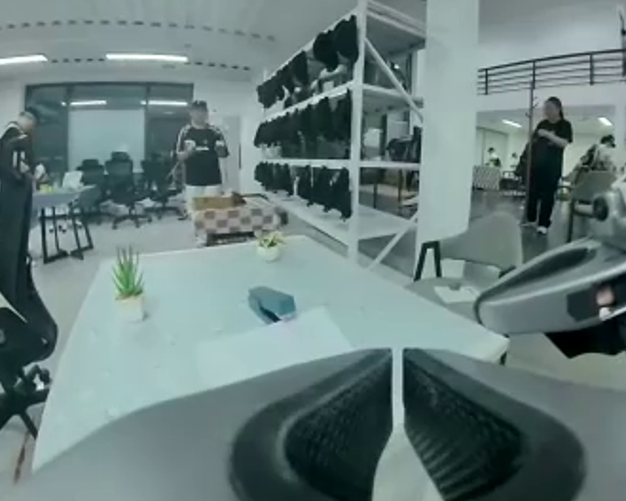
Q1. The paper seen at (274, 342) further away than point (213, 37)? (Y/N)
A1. N.

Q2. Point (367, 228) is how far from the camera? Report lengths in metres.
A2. 1.705 metres.

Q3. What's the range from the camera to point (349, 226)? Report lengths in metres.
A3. 1.558 metres.

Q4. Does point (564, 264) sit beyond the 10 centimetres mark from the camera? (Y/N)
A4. Y.

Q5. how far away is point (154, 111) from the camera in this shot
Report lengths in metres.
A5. 4.812 metres.

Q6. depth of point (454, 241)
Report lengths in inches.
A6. 55.3 inches.

